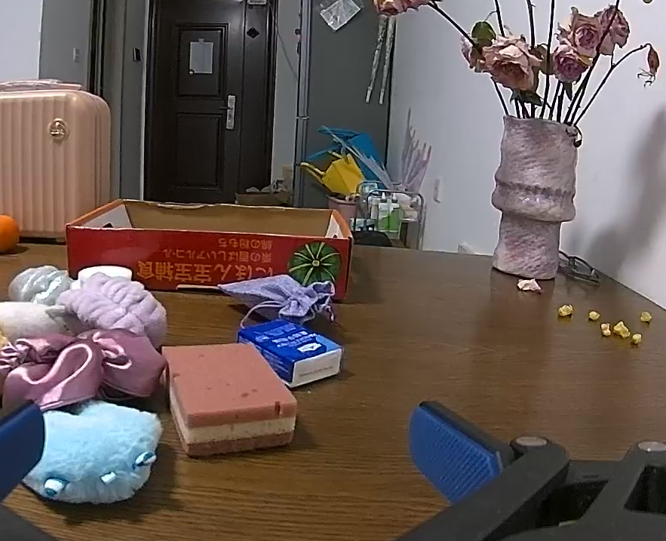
- What depth would a depth sensor at the camera report for the surface at x=399, y=73? In inches, please. Round it. Format: JSON
- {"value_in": 118}
- Quick one: the surface at x=19, y=377 or the surface at x=524, y=265, which is farther out from the camera? Format: JSON
- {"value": "surface at x=524, y=265"}
- For this image, determine the depth of the surface at x=293, y=121. In inches, please. Round it. Format: JSON
- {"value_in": 194}
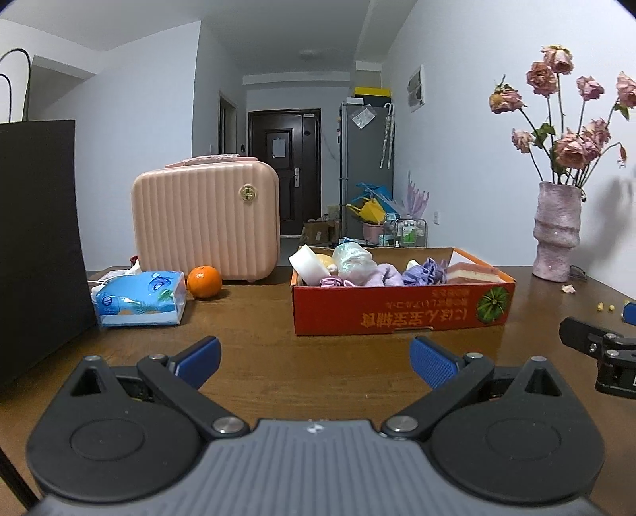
- What depth would a depth sensor at the camera report for the surface at x=122, y=142? In inches, please. Round it. Format: JSON
- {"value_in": 93}
- Quick one: the surface at x=113, y=195 or the surface at x=142, y=389, which is farther out from the camera? Format: JSON
- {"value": "surface at x=113, y=195"}
- For this image, determine the depth of the surface at x=376, y=135. In inches, please. Round it. Format: JSON
- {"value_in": 112}
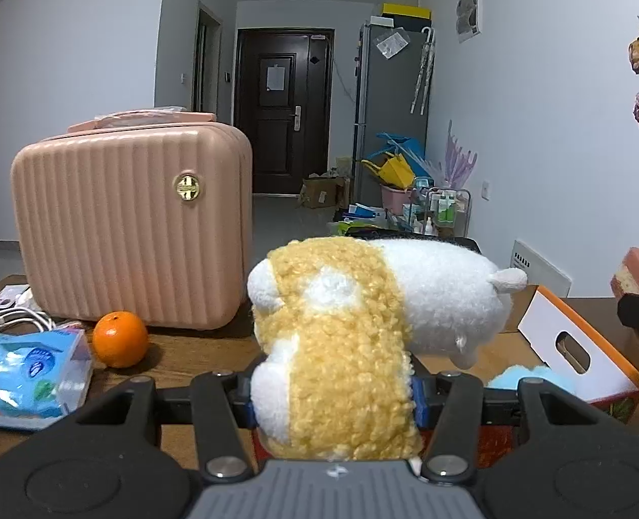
- What depth would a depth sensor at the camera report for the surface at x=148, y=163? In inches, please. Round it. Format: JSON
- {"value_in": 13}
- Quick one: the surface at x=453, y=436 or the surface at x=546, y=6, which is farther out from the camera? Format: JSON
- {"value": "surface at x=546, y=6"}
- For this image, determine the depth of the surface at x=596, y=352. In inches, please. Round it. Format: JSON
- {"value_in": 12}
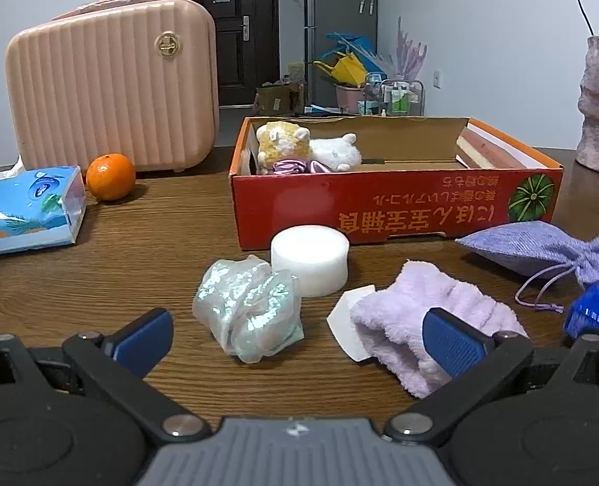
- What depth would a depth sensor at the camera report for the surface at x=538, y=171? In inches, please. Round it. Format: JSON
- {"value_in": 13}
- Quick one: the surface at x=247, y=202 or the surface at x=0, y=105, which is farther out from the camera? Format: JSON
- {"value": "surface at x=0, y=105"}
- For this image, determine the depth of the surface at x=124, y=117. In inches, please. Round it. Format: JSON
- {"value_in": 18}
